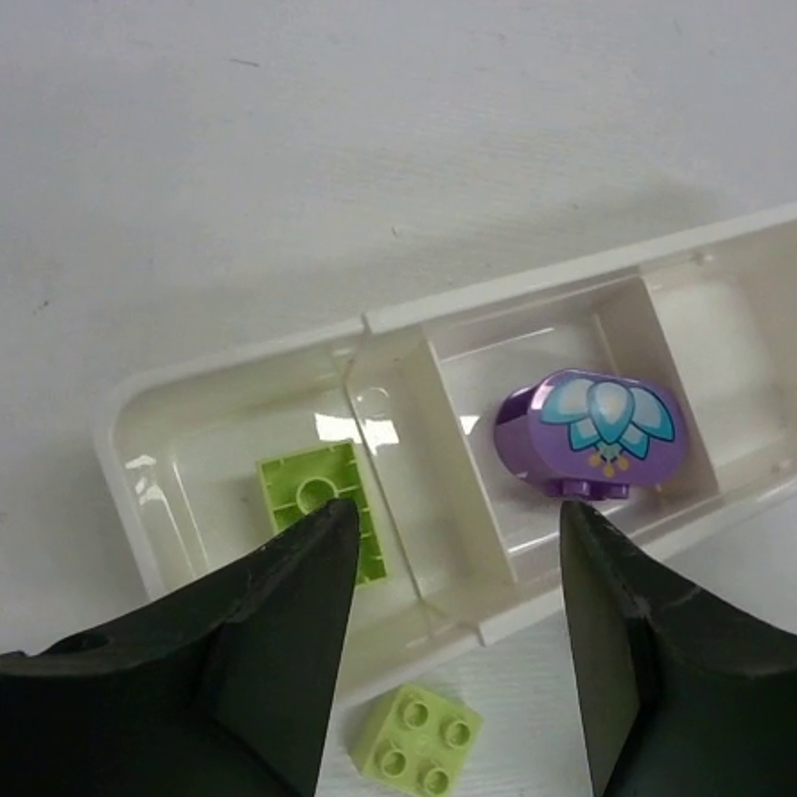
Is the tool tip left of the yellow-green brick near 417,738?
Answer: no
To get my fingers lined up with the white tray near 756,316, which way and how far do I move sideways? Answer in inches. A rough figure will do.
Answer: right by 5 inches
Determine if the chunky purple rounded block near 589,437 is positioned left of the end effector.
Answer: no
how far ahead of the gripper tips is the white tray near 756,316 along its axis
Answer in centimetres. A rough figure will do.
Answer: 16 centimetres
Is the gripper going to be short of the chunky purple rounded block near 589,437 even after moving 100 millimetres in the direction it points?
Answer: no
